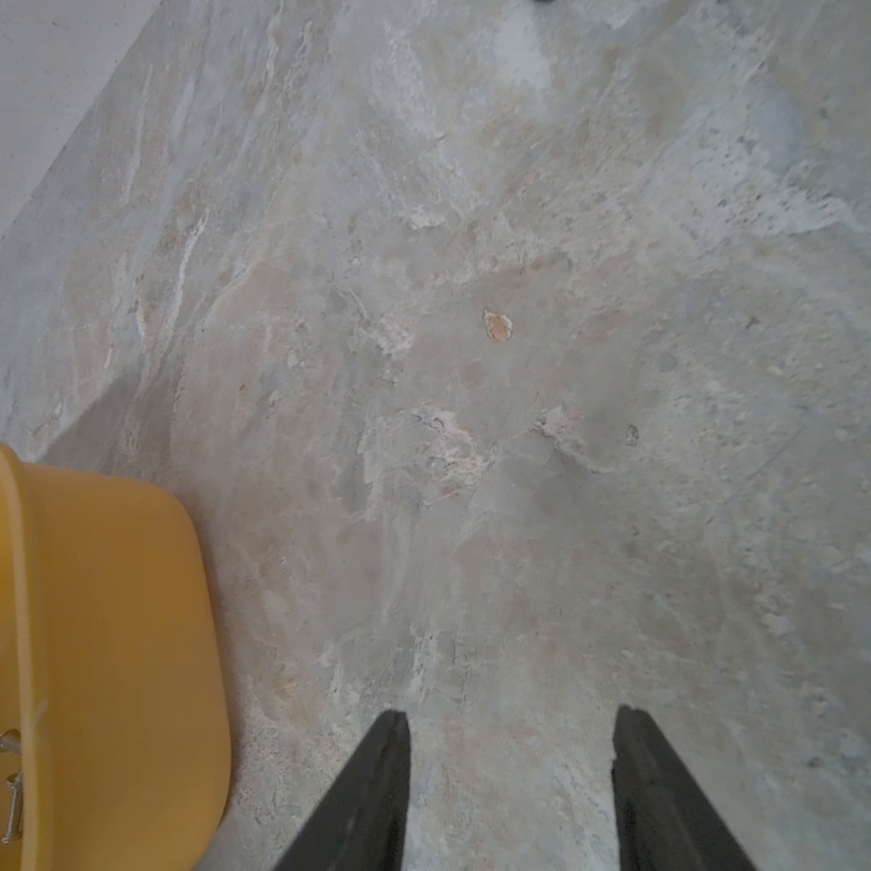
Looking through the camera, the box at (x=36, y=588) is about 150 millimetres away.
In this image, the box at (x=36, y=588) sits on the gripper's left.
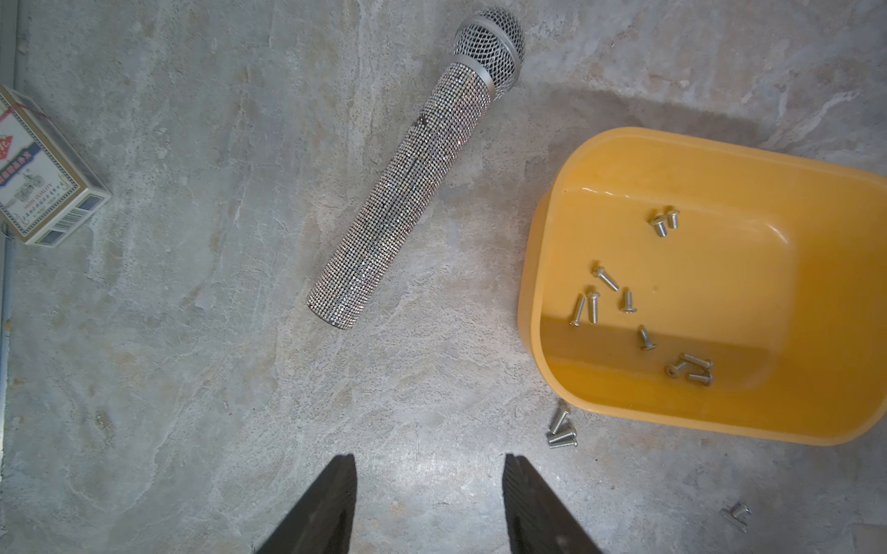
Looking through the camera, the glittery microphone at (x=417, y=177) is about 207 millimetres away.
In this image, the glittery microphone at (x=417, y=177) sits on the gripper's left.
